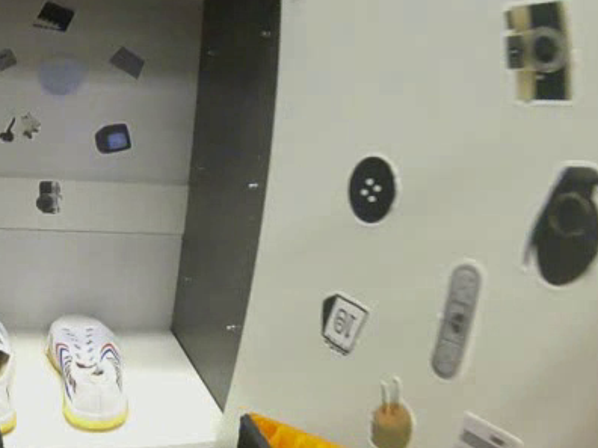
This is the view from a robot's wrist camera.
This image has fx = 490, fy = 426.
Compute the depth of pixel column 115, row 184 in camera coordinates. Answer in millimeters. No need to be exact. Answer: 584 mm
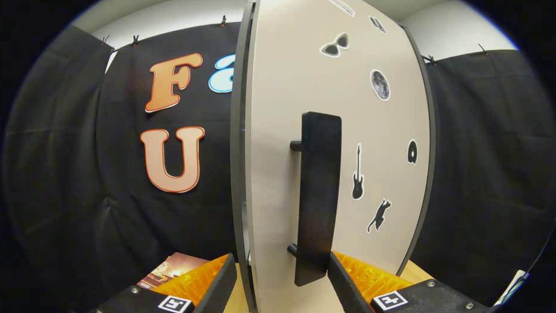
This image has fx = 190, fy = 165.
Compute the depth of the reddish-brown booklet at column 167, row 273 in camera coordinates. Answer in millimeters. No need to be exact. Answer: 394 mm
